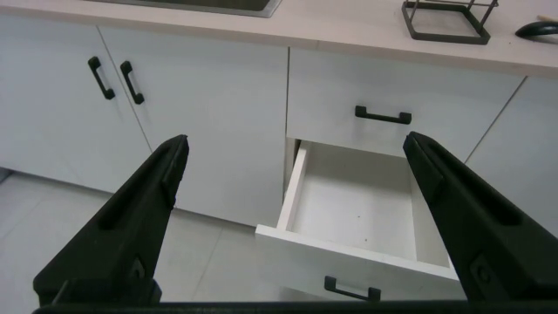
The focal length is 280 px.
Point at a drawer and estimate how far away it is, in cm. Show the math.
Pixel: (454, 99)
Opposite edges: (289, 95), (494, 120)
Apparent span = √((494 - 289)² + (120 - 95)²) = 207 px
Actual span ≈ 36.9 cm
Distance from the camera = focal length × actual span / apparent span = 280 × 36.9 / 207 = 49.9 cm
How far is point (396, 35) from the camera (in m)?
0.468
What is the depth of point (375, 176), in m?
0.771
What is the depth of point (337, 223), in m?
0.684
